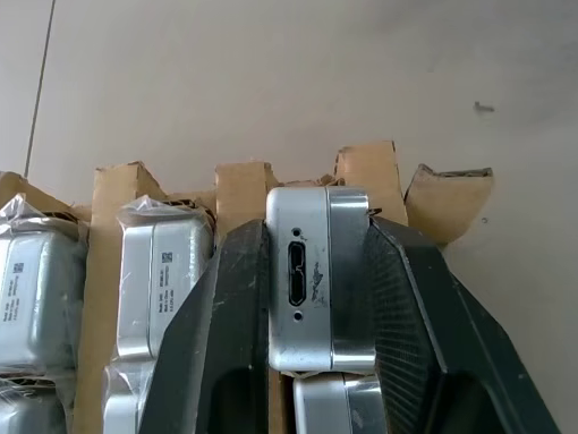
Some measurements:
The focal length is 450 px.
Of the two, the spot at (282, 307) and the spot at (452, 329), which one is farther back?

the spot at (282, 307)

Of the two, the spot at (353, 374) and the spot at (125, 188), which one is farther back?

the spot at (125, 188)

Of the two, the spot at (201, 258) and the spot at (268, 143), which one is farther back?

the spot at (268, 143)

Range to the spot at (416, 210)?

5.9 inches

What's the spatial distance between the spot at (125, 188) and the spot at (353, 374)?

3.7 inches

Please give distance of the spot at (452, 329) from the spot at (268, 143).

5.7 inches

